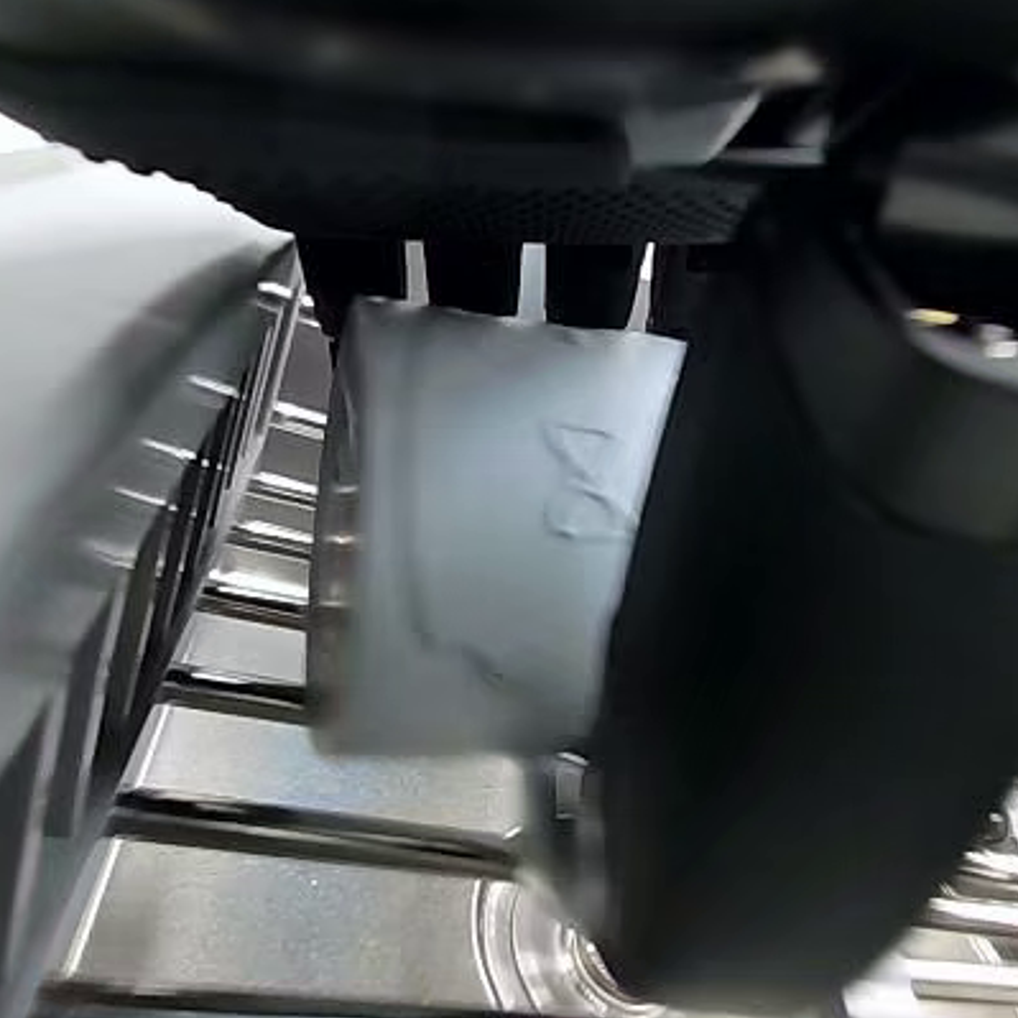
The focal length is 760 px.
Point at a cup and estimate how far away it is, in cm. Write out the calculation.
Pixel: (491, 506)
Edge pixels: (459, 757), (513, 319)
Size in the image = sqrt((513 - 459)^2 + (757 - 319)^2) = 441 px
Real size: about 5.2 cm
Depth = focal length * real size / size in the image = 760 * 5.2 / 441 = 9.0 cm
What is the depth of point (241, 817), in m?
0.119
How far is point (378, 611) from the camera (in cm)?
8.7
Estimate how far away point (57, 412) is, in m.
0.076
